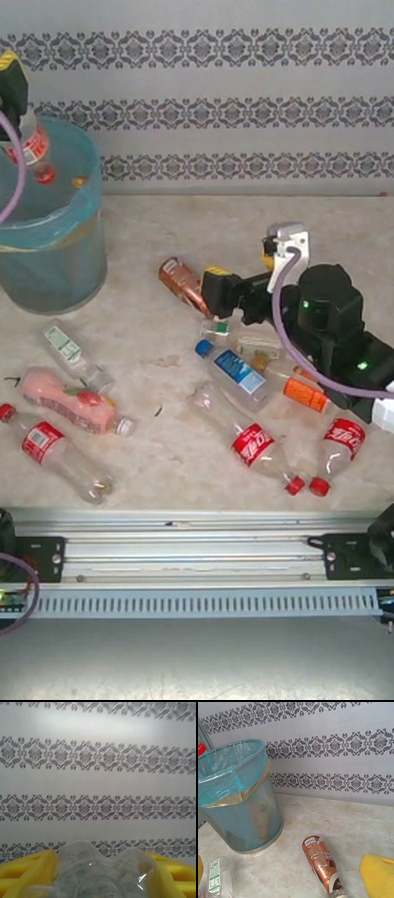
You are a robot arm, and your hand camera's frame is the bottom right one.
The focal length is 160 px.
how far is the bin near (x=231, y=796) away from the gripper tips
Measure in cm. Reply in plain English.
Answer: The straight-line distance between the gripper tips and the bin near (x=231, y=796) is 29.4 cm.
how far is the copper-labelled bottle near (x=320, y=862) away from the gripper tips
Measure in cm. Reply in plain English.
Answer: The straight-line distance between the gripper tips and the copper-labelled bottle near (x=320, y=862) is 30.4 cm.
